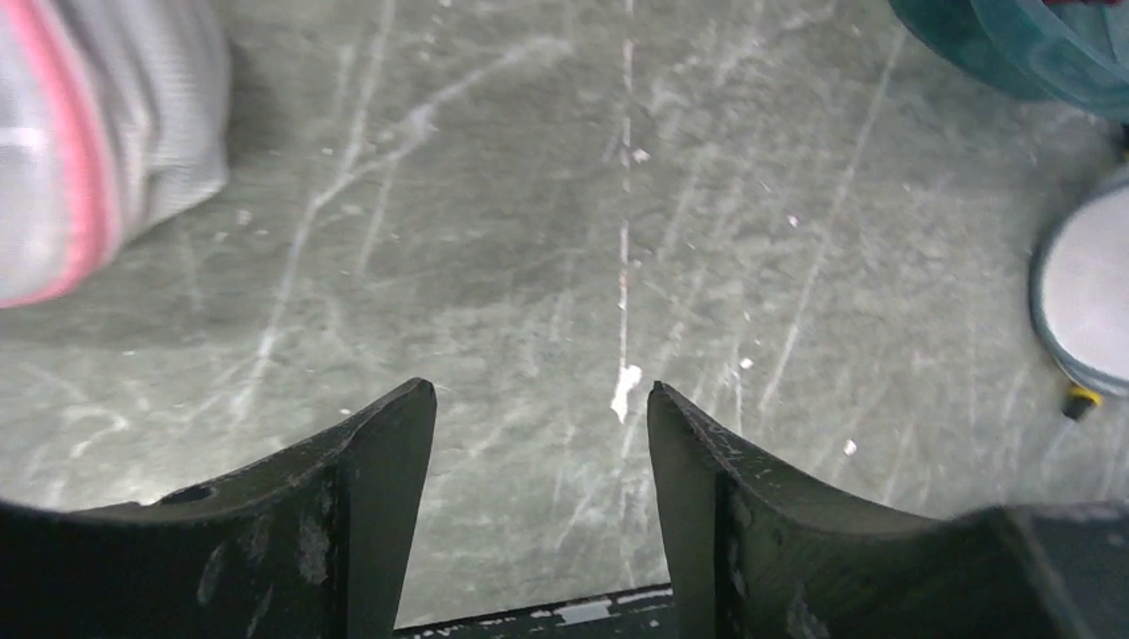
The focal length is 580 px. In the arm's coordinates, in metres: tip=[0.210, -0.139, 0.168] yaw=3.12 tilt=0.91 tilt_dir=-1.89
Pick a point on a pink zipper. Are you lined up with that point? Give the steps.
Pink zipper: at (68, 100)
Where the gripper would land if lowered straight down: (444, 347)
Offset right in the image ≈ -0.120 m
Offset up in the image ≈ 0.077 m
Image right, in the arm's axes = (cos(yaw), sin(yaw)) = (cos(3.12), sin(3.12)) = (-1.000, 0.022)
Image up, in the arm's axes = (-sin(yaw), cos(yaw)) = (-0.022, -1.000)
Move = offset right × image right + offset up × image up = -0.120 × (-1.000, 0.022) + 0.077 × (-0.022, -1.000) = (0.118, -0.080) m
Goal = tip + move = (0.210, -0.139) + (0.118, -0.080) = (0.328, -0.219) m
Distance to move = √(0.118² + (-0.080)²) = 0.143 m
Lined up (within 0.02 m)? 0.143 ≥ 0.02, so no
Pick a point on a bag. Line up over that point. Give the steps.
Bag: at (115, 67)
Where the gripper would land if lowered straight down: (444, 347)
Offset right in the image ≈ -0.113 m
Offset up in the image ≈ 0.092 m
Image right, in the arm's axes = (cos(yaw), sin(yaw)) = (cos(3.12), sin(3.12)) = (-1.000, 0.022)
Image up, in the arm's axes = (-sin(yaw), cos(yaw)) = (-0.022, -1.000)
Move = offset right × image right + offset up × image up = -0.113 × (-1.000, 0.022) + 0.092 × (-0.022, -1.000) = (0.111, -0.094) m
Goal = tip + move = (0.210, -0.139) + (0.111, -0.094) = (0.321, -0.233) m
Distance to move = √(0.111² + (-0.094)²) = 0.145 m
Lined up before moving (within 0.02 m)? 0.145 ≥ 0.02, so no
